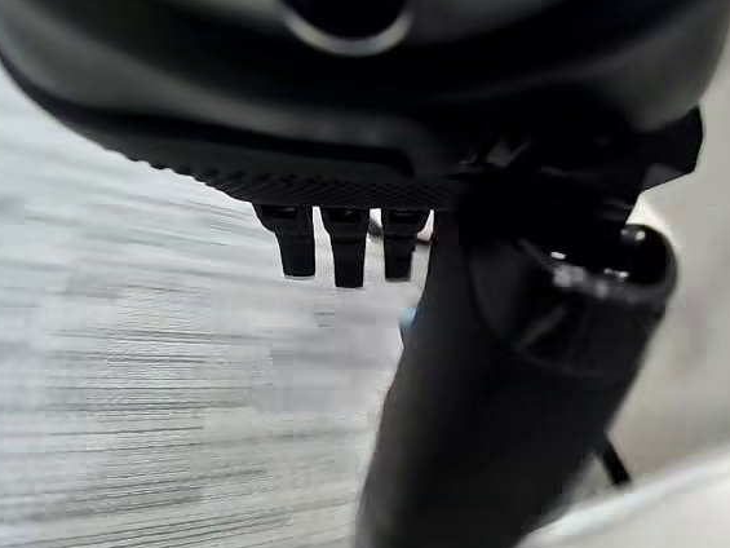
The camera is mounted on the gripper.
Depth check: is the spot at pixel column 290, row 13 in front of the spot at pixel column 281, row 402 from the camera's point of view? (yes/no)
Yes
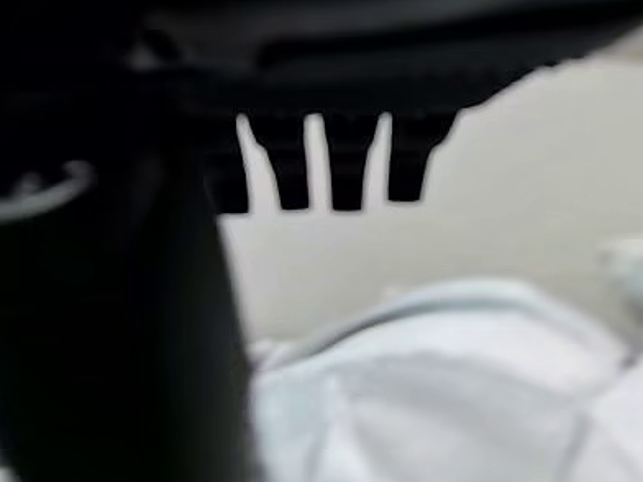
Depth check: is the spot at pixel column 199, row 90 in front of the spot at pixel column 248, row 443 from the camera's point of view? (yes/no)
Yes
